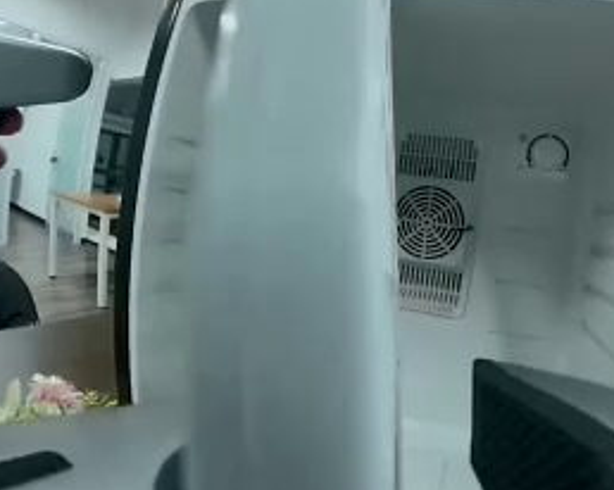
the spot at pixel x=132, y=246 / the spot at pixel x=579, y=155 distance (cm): 42
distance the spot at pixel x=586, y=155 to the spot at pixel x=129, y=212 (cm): 42
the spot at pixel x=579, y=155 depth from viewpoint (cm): 29
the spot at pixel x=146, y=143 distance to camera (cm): 27
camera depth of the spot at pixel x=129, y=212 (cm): 28
